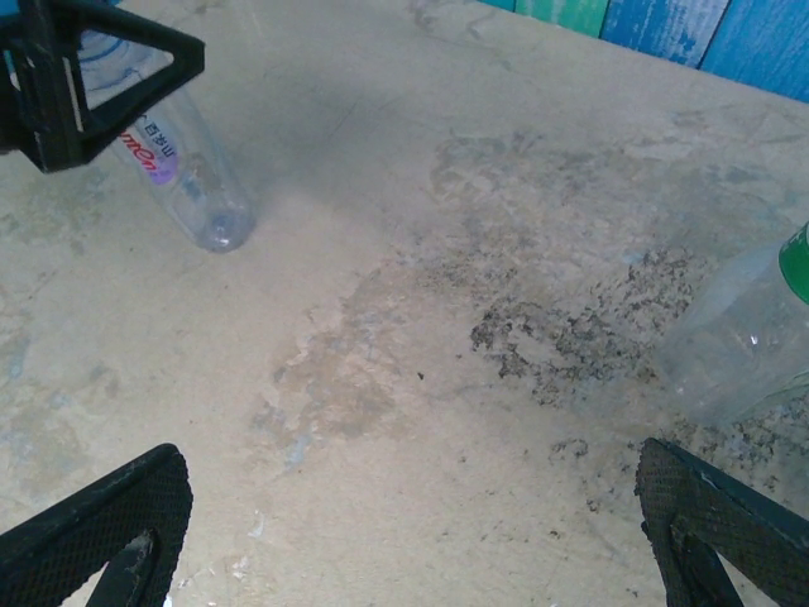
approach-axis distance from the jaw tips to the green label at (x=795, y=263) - 10.8cm
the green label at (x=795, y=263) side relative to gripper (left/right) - right
